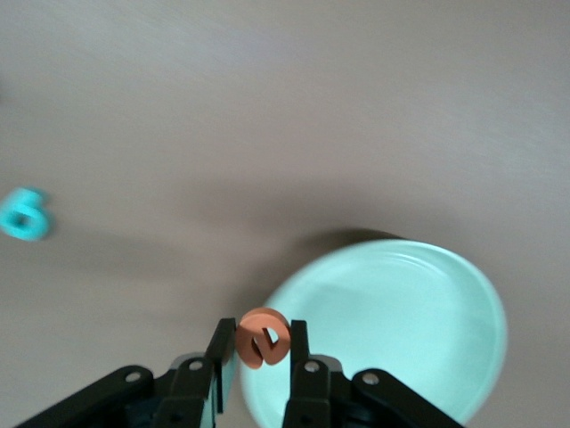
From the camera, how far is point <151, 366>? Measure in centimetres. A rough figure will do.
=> Roughly 27 centimetres from the viewpoint.
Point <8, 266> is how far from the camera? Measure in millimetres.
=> 234 millimetres from the camera.
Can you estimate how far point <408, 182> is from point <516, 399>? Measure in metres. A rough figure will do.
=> Estimated: 0.24 metres.
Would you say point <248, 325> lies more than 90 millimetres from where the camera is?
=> Yes
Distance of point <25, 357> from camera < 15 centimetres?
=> No
